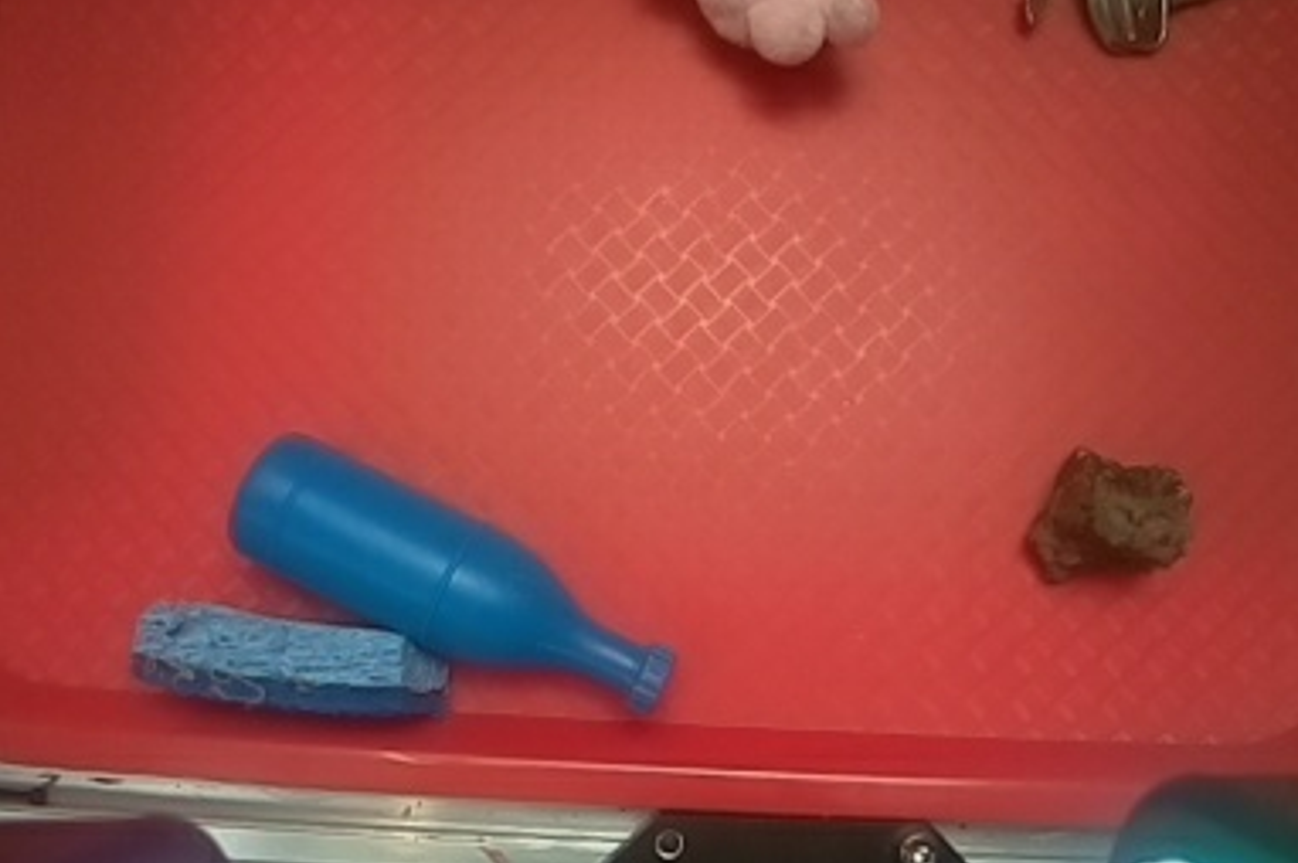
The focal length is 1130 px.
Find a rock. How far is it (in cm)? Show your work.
Pixel: (1109, 511)
Edges: (1034, 516), (1190, 516)
Apparent size = 1190 - 1034 = 156 px
Real size ≈ 3.7 cm
Distance = focal length * real size / apparent size = 1130 * 3.7 / 156 = 26.8 cm
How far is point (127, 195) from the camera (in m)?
0.302
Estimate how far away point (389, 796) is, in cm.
28.4
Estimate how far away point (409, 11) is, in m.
0.306
